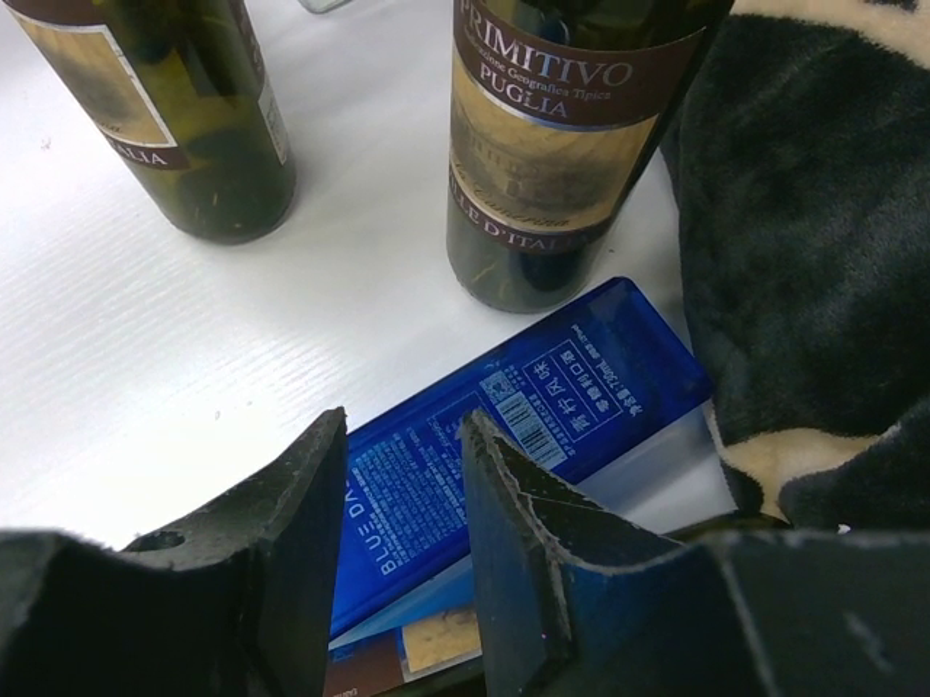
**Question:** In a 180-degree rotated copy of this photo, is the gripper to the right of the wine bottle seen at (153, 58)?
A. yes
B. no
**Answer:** B

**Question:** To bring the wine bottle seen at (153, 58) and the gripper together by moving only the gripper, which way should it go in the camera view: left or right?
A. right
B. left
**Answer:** B

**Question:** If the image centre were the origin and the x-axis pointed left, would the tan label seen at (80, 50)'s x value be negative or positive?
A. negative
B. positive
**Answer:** B

